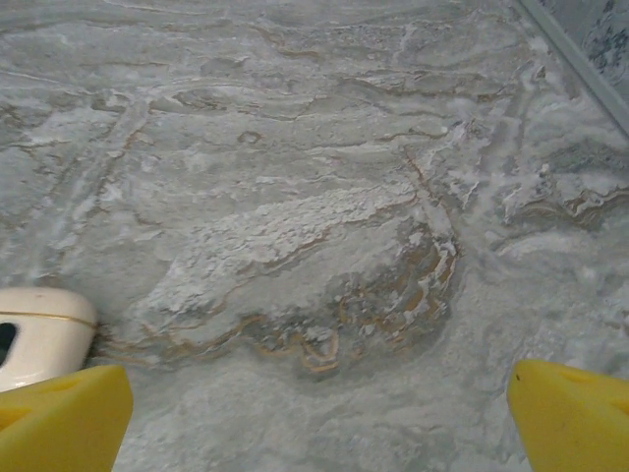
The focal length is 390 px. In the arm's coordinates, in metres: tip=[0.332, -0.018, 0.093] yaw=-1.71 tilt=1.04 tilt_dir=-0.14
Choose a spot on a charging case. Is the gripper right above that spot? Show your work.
Charging case: pixel (46, 324)
Spot straight below the gripper: (322, 424)
Offset right in the picture ≈ -0.114 m
Offset up in the picture ≈ 0.036 m
Picture right, in the arm's axes = (cos(yaw), sin(yaw)) = (cos(-1.71), sin(-1.71)) = (-0.139, -0.990)
Picture up, in the arm's axes = (-sin(yaw), cos(yaw)) = (0.990, -0.139)
Move = offset right × picture right + offset up × picture up = -0.114 × (-0.139, -0.990) + 0.036 × (0.990, -0.139) = (0.051, 0.108) m
Goal = tip + move = (0.332, -0.018) + (0.051, 0.108) = (0.383, 0.090) m
Length of the move = √(0.051² + 0.108²) = 0.119 m
Lined up (within 0.02 m)? 0.119 ≥ 0.02, so no
